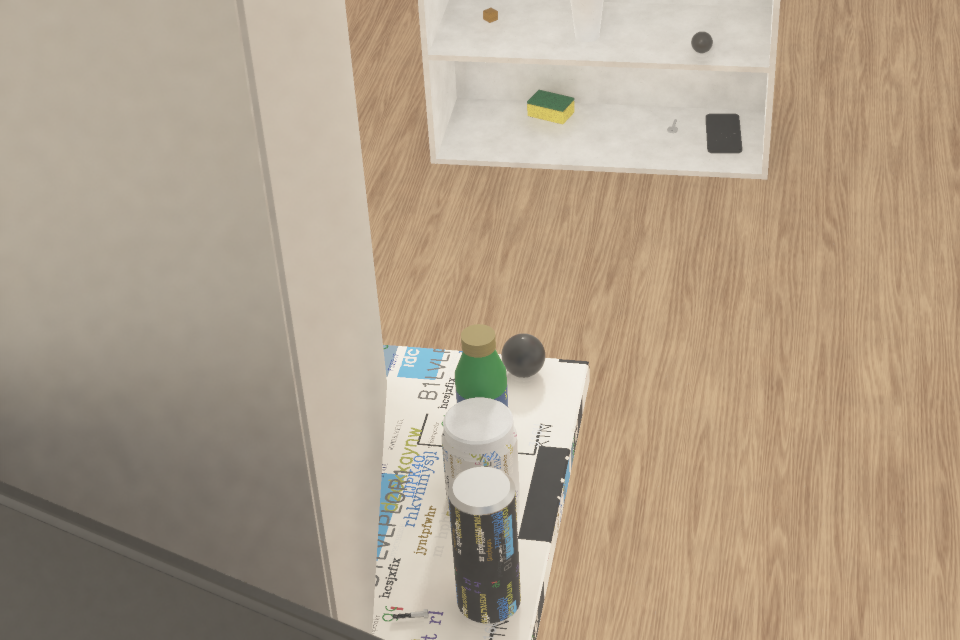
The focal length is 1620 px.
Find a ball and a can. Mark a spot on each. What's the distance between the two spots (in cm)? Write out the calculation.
Ball: pixel (523, 355), depth ≈ 154.2 cm
Can: pixel (485, 544), depth ≈ 126.4 cm
Offset across the image ≈ 14.6 cm
Depth offset = 154.2 - 126.4 = 27.8 cm
Total distance = √(offset across the image² + depth offset²) = √(14.6² + 27.8²) = 31.4 cm
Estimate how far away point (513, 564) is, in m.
1.295
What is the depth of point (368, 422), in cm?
137.0
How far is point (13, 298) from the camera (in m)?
0.920
